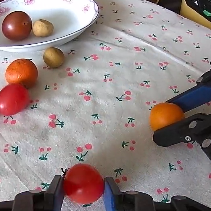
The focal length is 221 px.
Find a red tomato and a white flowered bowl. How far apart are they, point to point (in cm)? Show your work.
Red tomato: at (83, 183), depth ≈ 14.1 cm
White flowered bowl: at (76, 13), depth ≈ 31.4 cm
Difference in the image plane ≈ 21.9 cm
Depth difference = 31.4 − 14.1 = 17.3 cm
Distance = √(difference in the image plane² + depth difference²) = √(21.9² + 17.3²) = 27.9 cm
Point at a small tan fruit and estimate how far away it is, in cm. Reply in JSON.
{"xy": [42, 27], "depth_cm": 26.8}
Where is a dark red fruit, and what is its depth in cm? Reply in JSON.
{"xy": [16, 24], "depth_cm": 25.6}
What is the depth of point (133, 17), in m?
0.328
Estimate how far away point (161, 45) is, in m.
0.282
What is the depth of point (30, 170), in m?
0.177
